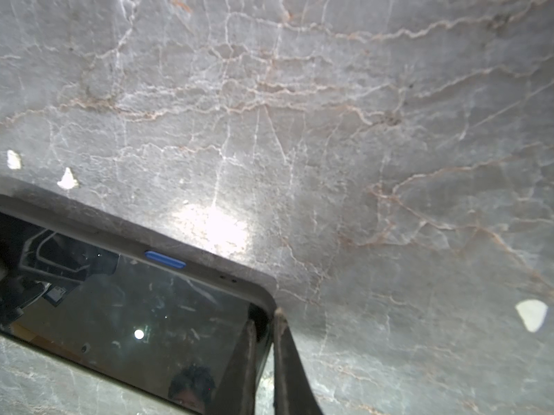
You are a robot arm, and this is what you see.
the cased phone at (123, 298) z distance from camera: 102 mm
point (195, 242) ↔ the cased phone at (123, 298) distance: 40 mm
depth reading for point (423, 132): 78 mm
depth reading for point (372, 233): 89 mm
